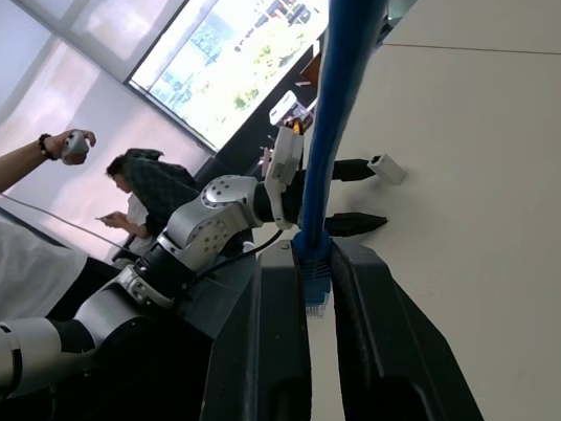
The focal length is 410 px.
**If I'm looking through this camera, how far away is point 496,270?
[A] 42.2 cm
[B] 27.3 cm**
B

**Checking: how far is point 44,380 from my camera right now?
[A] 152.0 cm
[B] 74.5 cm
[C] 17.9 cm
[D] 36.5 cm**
D

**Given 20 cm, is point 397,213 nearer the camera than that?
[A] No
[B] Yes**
A

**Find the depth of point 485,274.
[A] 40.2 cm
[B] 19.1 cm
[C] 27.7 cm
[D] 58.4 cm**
C

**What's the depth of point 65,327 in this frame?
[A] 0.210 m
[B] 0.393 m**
B

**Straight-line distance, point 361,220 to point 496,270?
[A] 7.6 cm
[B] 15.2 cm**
B

